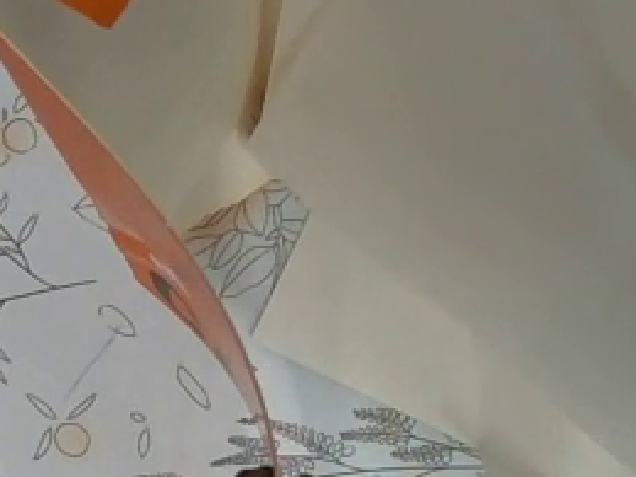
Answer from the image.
Question: Which is closer to the camera if you compare point (352, 451) and point (290, 47)? Reply in plain English.
Answer: Point (290, 47), by the look of it.

Question: Can you tell how far point (480, 65) is from the camera? I need it in centimeters. Reply in plain English.
Answer: Depth: 14.4 cm.

Question: When you look at this picture and think about how far things are from the camera, which would you say is nearer, point (514, 195) or point (69, 377)? Reply in plain English.
Answer: Pretty sure it's point (514, 195).

Question: Point (241, 215) — depth? I need it in centimeters. Reply in plain English.
Answer: I'd estimate 23.1 cm.

Question: What distance is point (327, 315) from the camera at? I need it in centimeters. Reply in plain English.
Answer: The depth is 23.0 cm.

